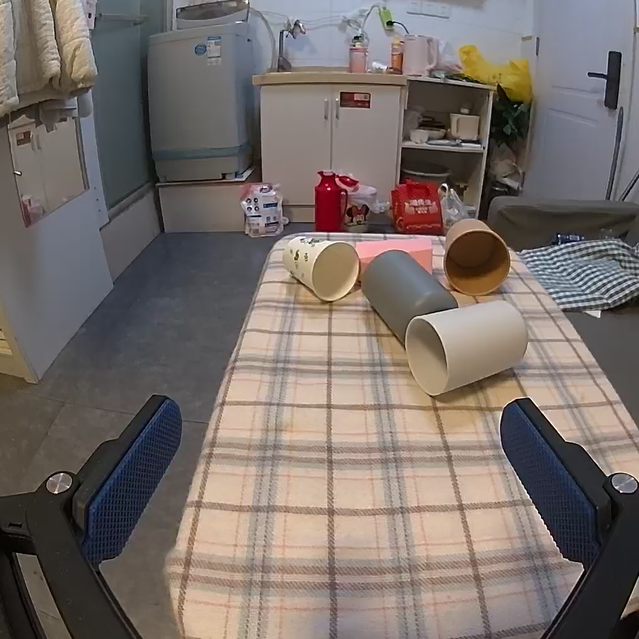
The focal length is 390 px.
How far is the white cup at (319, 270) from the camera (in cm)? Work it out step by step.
Physical size ~ 6.4 cm
Endpoints: (315, 294), (325, 239)
Size in pixels = sqrt((325 - 315)**2 + (294 - 239)**2) = 56 px
Distance = focal length * physical size / size in pixels = 390 * 6.4 / 56 = 44.6 cm
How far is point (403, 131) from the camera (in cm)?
193.8
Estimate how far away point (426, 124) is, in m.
2.034
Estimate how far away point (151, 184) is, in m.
1.846
